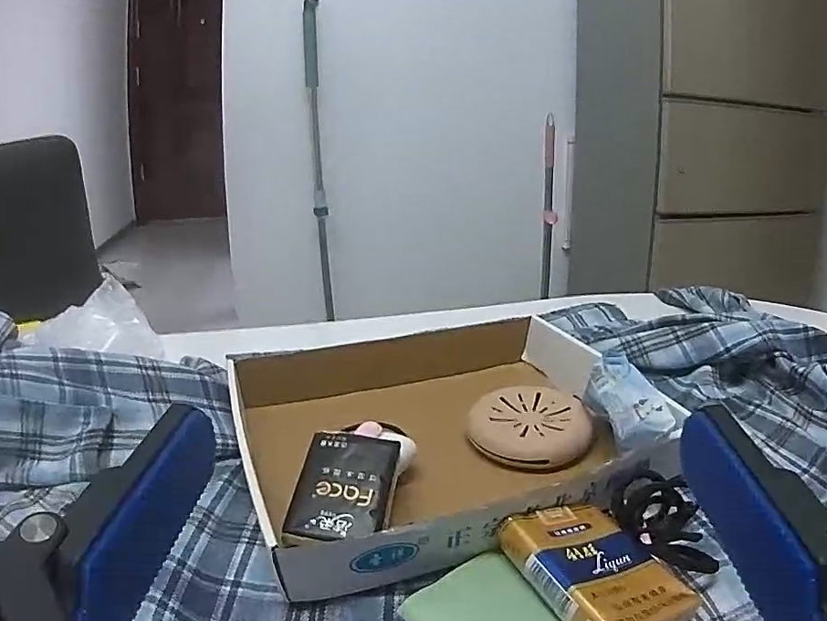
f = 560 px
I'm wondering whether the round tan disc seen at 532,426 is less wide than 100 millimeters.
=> Yep
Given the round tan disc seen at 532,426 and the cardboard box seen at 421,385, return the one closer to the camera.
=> The round tan disc
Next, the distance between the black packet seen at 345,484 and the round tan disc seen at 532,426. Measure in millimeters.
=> 135 millimeters
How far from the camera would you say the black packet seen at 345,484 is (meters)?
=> 0.254 meters
